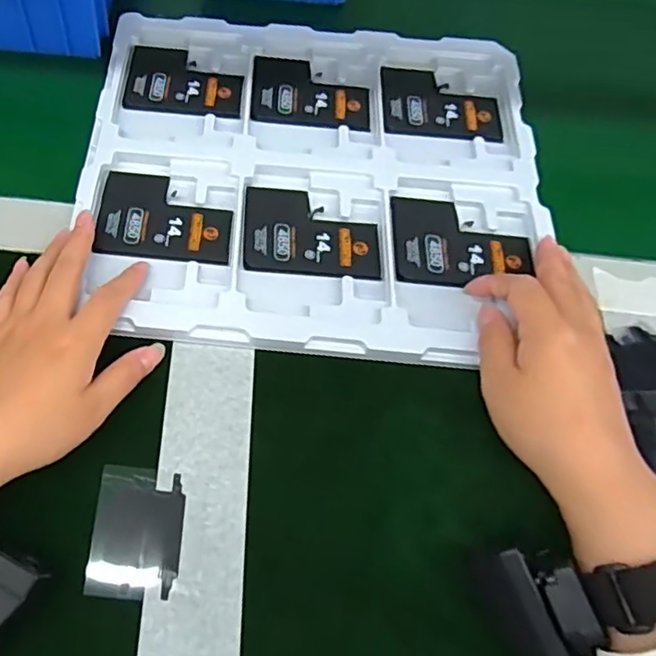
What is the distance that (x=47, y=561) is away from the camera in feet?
0.98

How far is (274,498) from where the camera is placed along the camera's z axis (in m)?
0.35

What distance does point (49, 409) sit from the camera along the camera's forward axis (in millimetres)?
294

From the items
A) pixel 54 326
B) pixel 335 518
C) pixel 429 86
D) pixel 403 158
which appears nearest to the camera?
pixel 54 326

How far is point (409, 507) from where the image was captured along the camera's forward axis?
1.175ft

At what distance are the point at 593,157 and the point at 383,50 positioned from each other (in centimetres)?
40.6

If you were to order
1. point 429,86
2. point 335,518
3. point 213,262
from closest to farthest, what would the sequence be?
point 335,518 < point 213,262 < point 429,86

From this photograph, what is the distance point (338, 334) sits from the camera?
1.246ft

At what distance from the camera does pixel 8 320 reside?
0.32 m

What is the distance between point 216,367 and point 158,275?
0.07m

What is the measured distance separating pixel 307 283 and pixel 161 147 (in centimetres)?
15.1

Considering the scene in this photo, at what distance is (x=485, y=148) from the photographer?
47.8 centimetres

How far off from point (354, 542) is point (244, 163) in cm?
25.7

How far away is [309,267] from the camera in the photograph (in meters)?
0.40

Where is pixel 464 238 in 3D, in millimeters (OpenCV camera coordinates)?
(87, -64, 439)

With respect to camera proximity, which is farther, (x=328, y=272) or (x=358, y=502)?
(x=328, y=272)

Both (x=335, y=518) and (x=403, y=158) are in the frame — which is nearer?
(x=335, y=518)

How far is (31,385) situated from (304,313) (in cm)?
17.1

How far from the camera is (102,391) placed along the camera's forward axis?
317 millimetres

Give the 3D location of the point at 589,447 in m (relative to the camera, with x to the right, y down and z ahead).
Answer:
(0.123, 0.057, 0.338)

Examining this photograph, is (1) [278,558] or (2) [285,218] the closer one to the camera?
(1) [278,558]

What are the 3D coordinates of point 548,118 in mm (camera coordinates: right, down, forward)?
(266, -269, 822)

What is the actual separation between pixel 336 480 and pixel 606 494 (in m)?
0.13
